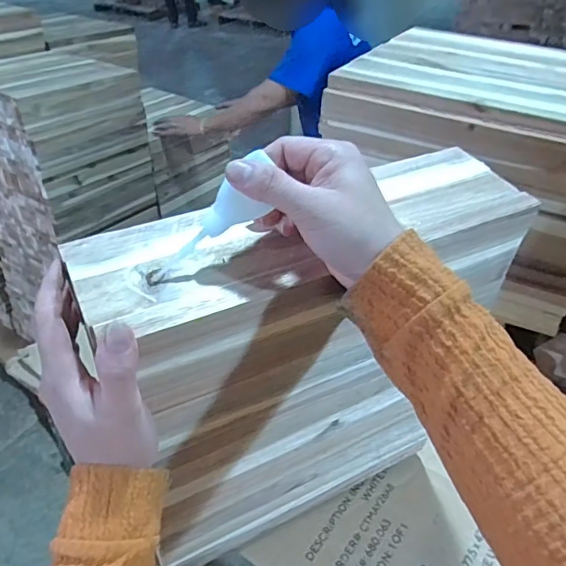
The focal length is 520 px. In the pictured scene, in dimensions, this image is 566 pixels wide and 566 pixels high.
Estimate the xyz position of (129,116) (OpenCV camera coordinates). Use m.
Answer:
(-0.429, -0.465, 1.448)

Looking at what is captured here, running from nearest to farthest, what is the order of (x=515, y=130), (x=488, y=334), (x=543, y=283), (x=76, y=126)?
1. (x=488, y=334)
2. (x=515, y=130)
3. (x=543, y=283)
4. (x=76, y=126)

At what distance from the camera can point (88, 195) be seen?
56.41 inches

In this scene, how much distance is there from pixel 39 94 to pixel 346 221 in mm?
1197

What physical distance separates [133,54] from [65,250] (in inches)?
68.85

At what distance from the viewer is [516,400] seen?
0.882 feet

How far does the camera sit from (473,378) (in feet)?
0.903

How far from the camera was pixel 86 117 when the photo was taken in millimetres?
1352

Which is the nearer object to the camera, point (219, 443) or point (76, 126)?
point (219, 443)

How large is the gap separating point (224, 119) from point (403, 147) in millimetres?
893

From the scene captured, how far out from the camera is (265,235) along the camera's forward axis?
1.197ft

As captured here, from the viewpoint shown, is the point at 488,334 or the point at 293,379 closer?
the point at 488,334

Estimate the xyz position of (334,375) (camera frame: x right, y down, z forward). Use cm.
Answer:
(4.4, 7.9, 44.0)

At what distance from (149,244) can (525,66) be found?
68.2cm

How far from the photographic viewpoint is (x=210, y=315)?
0.316 metres

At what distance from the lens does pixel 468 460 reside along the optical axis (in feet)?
0.920

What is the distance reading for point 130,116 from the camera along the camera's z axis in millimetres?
1451

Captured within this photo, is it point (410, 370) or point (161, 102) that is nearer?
point (410, 370)

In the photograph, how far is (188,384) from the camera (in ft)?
1.130

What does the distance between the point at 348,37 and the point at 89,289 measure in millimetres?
1321

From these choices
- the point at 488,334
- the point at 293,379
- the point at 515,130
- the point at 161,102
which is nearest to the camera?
the point at 488,334

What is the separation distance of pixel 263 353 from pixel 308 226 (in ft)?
0.370

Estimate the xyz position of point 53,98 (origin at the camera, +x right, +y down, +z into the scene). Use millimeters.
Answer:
(-558, -449, 1264)
